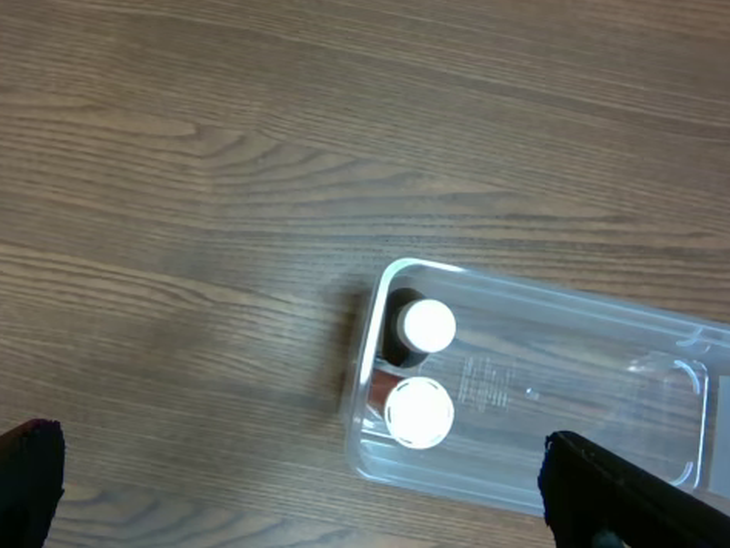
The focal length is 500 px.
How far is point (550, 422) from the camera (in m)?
0.394
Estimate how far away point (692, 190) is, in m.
0.430
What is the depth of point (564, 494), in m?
0.088
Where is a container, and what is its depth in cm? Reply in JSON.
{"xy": [564, 360], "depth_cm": 40.1}
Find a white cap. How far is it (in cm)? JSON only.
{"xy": [419, 411], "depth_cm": 24.3}
